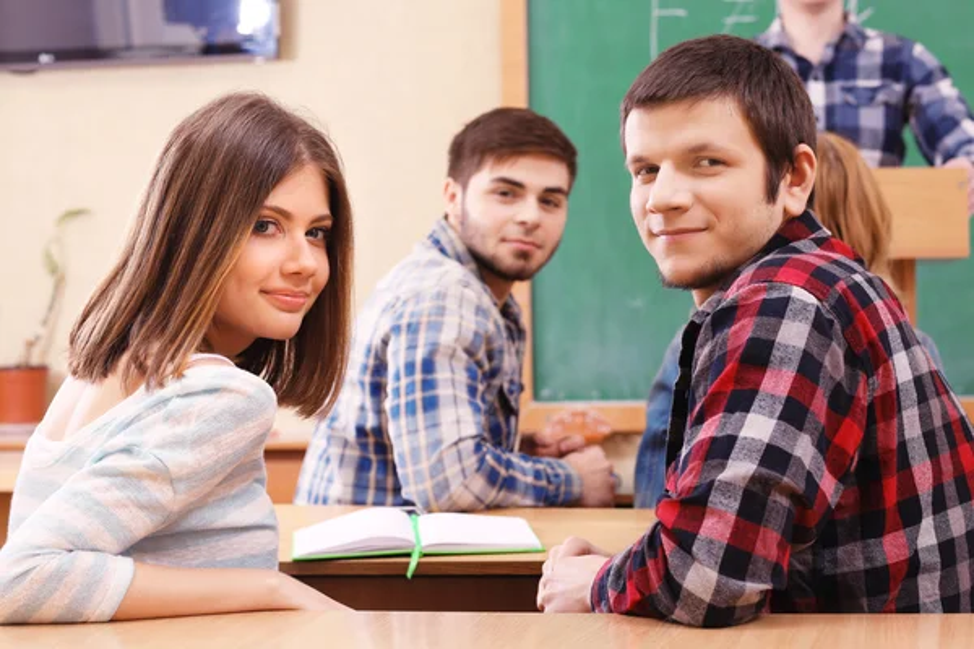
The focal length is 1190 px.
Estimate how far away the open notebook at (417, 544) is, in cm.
184.3
